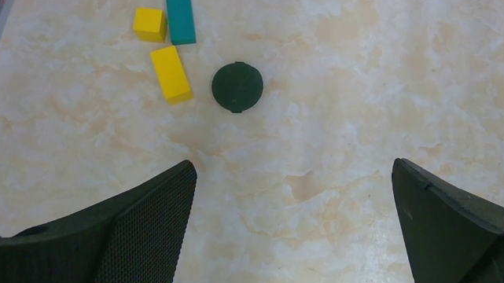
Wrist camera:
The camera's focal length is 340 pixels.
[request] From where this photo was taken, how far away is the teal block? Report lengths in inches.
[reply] 13.9 inches
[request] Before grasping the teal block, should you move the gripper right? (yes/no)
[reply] no
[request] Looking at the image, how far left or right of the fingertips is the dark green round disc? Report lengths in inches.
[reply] 2.3 inches left
